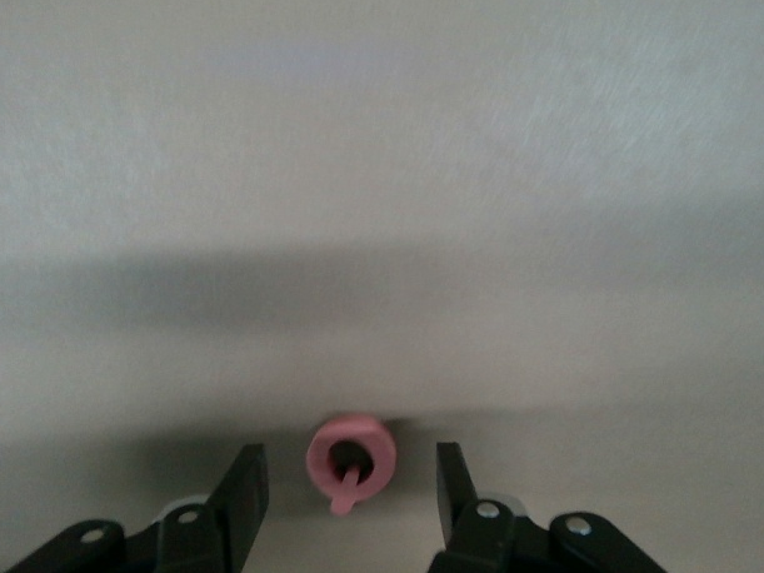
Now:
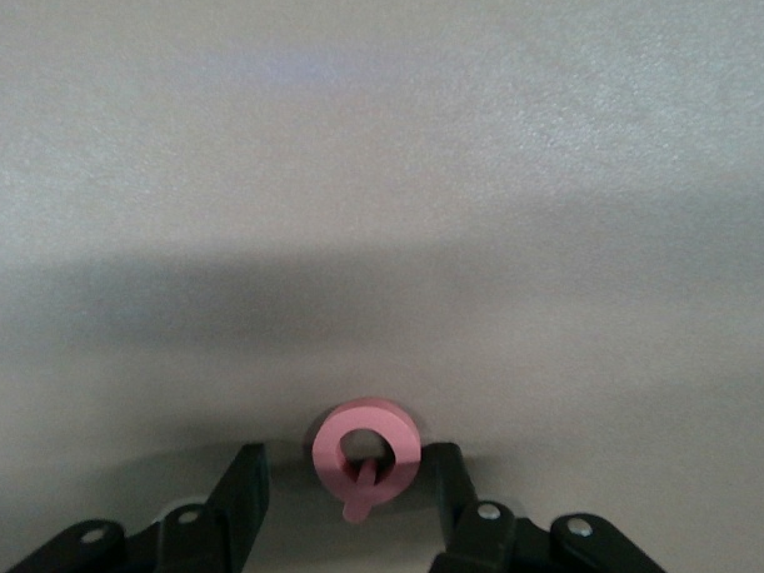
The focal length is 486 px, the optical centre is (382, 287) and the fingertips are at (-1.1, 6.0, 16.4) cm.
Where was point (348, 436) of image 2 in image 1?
[338, 438]
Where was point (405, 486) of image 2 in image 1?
[385, 484]
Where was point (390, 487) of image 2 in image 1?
[372, 486]
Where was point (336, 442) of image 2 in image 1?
[328, 443]
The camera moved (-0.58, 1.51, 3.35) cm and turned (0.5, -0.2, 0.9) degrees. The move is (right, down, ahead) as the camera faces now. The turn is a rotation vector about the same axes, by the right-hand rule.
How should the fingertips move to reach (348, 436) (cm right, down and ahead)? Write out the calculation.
Same point in image 1: (338, 438)
Lens distortion: small, but there's too little parallax to triangulate reliably
Depth by eye ≈ 15.2 cm
Right of the camera = (x − centre x) × depth ÷ focal length = (348 − 382) × 15.2 ÷ 486 = -1.1 cm
Down from the camera = (y − centre y) × depth ÷ focal length = (436 − 287) × 15.2 ÷ 486 = 4.7 cm
From the fingertips = (right, down, depth) − fingertips = (-1.1, 4.7, 15.2) − (-1.1, 6.0, 16.4) = (0.0, -1.3, -1.2) cm
Is that point where the fingertips would close? maybe
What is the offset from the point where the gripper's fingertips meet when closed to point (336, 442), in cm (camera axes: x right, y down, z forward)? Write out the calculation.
Same point in image 1: (328, 443)
Lens distortion: small
Corrected for the turn = (328, 443) rotated by (-0.5, 0.2, -0.9) degrees = (332, 448)
Parallax in y = 448 − 442 = 6 px, too small to triangulate
Depth by eye ≈ 14.4 cm
Right of the camera = (x − centre x) × depth ÷ focal length = (336 − 382) × 14.4 ÷ 486 = -1.4 cm
Down from the camera = (y − centre y) × depth ÷ focal length = (442 − 287) × 14.4 ÷ 486 = 4.6 cm
From the fingertips = (right, down, depth) − fingertips = (-1.4, 4.6, 14.4) − (-1.1, 6.0, 16.4) = (-0.3, -1.4, -2.0) cm
Is that point where the fingertips would close? maybe
